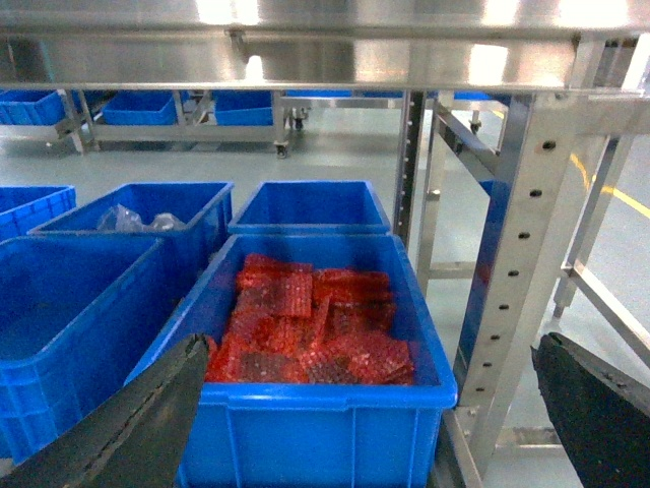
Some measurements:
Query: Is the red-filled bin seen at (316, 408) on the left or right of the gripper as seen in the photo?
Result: Left
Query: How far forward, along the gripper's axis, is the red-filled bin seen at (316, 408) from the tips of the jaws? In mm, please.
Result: 196 mm
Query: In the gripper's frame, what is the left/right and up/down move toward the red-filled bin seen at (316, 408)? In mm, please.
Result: Left by 28 mm / down by 272 mm
